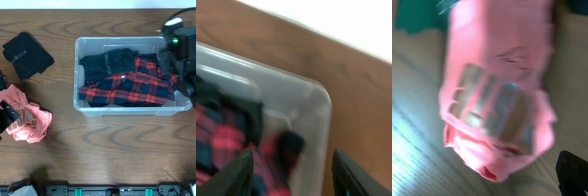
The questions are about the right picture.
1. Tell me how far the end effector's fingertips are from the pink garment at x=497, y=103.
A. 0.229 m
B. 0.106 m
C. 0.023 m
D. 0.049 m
B.
